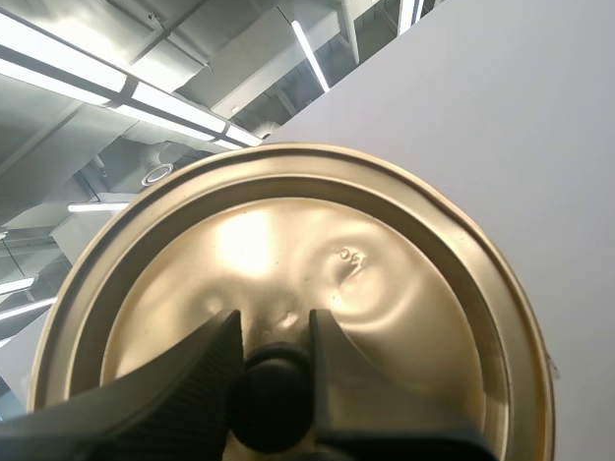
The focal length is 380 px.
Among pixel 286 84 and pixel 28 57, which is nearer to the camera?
pixel 28 57

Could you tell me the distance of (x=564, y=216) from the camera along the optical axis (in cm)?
25.8

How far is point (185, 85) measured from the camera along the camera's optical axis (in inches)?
54.20

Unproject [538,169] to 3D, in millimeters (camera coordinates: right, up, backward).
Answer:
(165, 44, -268)

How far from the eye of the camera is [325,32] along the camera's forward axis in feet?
5.243

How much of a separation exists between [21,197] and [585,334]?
4.224ft

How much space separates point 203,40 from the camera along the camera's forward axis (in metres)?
1.242

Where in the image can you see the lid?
(291,243)

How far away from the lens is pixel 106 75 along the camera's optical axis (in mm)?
809

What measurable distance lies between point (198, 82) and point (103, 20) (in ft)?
1.217

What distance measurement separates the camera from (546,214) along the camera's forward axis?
26.2cm

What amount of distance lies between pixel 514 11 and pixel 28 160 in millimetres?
1111

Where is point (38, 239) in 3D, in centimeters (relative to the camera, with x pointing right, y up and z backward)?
(-91.7, -3.0, -131.7)

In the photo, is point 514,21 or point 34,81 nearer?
point 514,21

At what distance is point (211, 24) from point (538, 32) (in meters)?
1.156

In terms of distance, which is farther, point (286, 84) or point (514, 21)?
point (286, 84)

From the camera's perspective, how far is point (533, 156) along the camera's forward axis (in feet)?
0.884

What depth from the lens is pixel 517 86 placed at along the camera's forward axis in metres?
0.278
